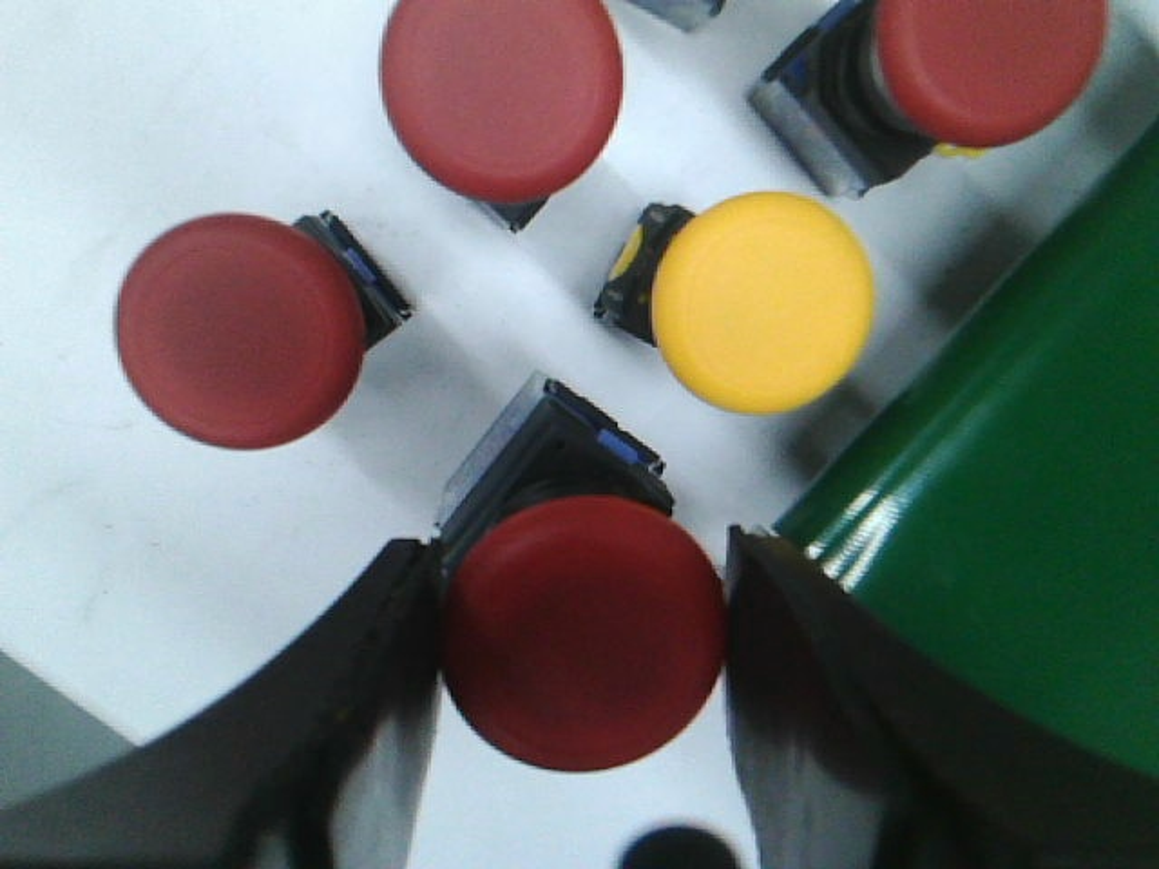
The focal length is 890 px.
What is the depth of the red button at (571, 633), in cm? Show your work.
Physical span ≈ 3.8 cm
Endpoints: (444, 633), (723, 633)
Apparent span = 723 - 444 = 279 px
Depth = focal length * physical span / apparent span = 890 * 3.8 / 279 = 12.1 cm
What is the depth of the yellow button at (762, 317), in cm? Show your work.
Physical span ≈ 3.7 cm
Endpoints: (762, 192), (762, 411)
Apparent span = 411 - 192 = 219 px
Depth = focal length * physical span / apparent span = 890 * 3.7 / 219 = 15.0 cm
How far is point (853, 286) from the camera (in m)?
0.151
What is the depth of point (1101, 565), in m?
0.171
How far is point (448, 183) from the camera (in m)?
0.143
